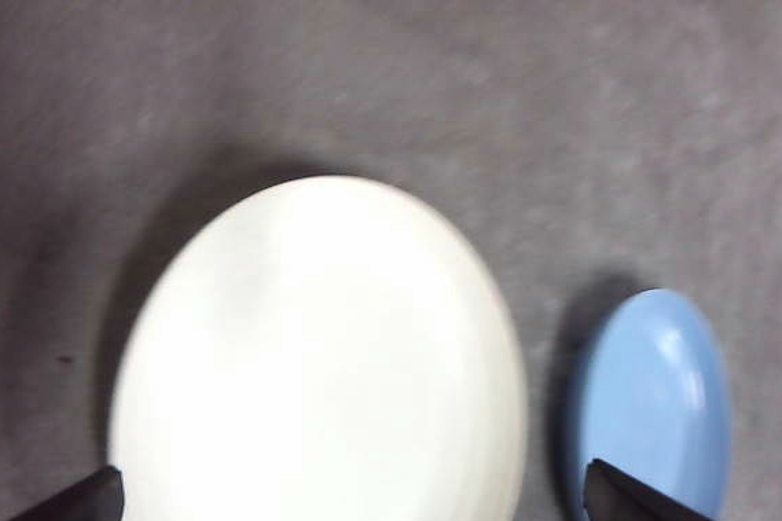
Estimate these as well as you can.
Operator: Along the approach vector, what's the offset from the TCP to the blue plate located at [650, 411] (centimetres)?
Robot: approx. 28.2 centimetres
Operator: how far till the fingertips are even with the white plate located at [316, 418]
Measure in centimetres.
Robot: approx. 13.1 centimetres
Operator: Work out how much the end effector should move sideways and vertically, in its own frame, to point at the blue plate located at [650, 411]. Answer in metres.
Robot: 0.202 metres right / 0.134 metres down
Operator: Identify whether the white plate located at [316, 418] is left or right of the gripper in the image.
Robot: left
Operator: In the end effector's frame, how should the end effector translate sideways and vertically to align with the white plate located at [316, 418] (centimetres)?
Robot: 1.8 centimetres left / 5.7 centimetres down
